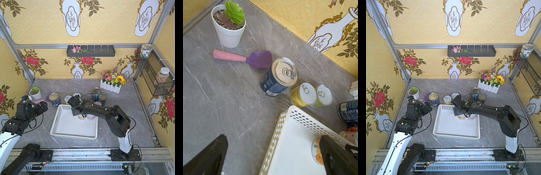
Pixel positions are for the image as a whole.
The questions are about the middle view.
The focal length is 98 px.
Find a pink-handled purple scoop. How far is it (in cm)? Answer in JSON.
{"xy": [243, 58], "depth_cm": 33.7}
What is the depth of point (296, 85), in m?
0.413
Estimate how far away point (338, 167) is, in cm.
7.2
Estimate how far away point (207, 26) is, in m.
0.343
